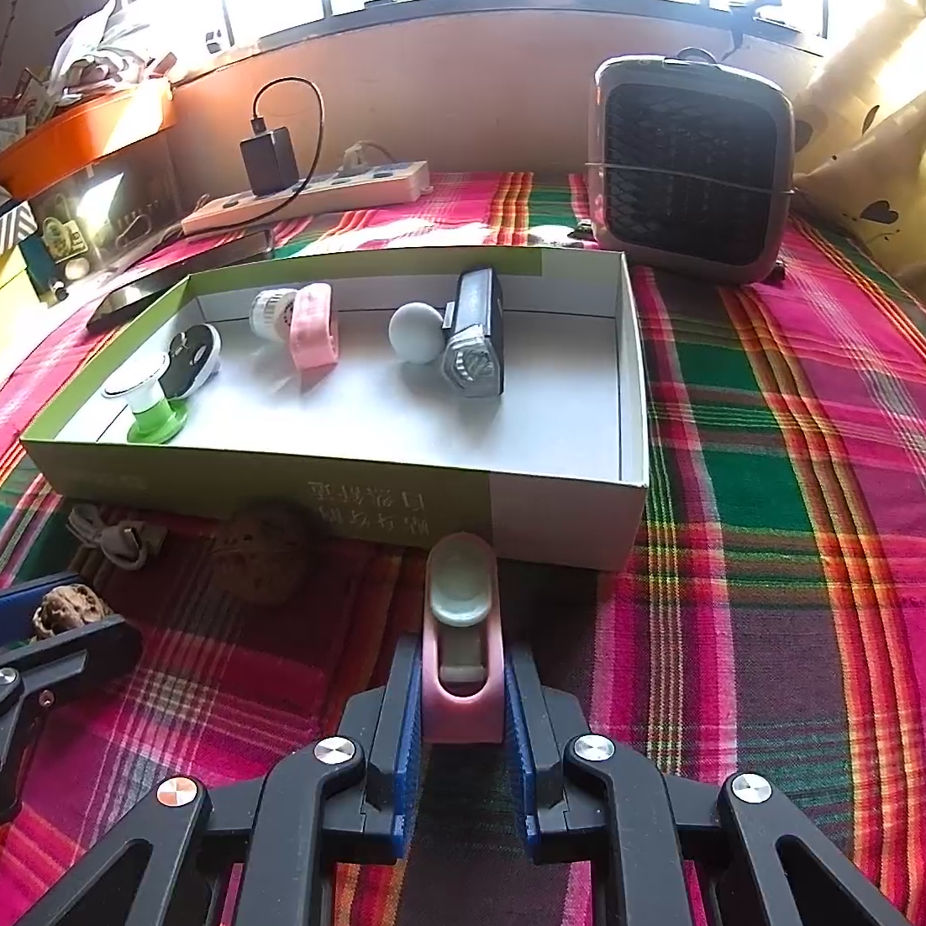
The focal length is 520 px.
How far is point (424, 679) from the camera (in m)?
0.107
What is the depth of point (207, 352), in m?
0.210
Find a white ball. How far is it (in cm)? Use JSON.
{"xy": [415, 326], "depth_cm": 20.2}
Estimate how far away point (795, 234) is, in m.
0.339
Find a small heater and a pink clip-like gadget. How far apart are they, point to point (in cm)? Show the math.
Small heater: pixel (691, 139), depth: about 19.7 cm
Pink clip-like gadget: pixel (461, 614), depth: about 11.5 cm
Gap in the image plane: about 25.3 cm
Depth gap = 19.7 - 11.5 = 8.2 cm
Distance = sqrt(gap in the image plane^2 + depth gap^2) = sqrt(25.3^2 + 8.2^2) = 26.6 cm
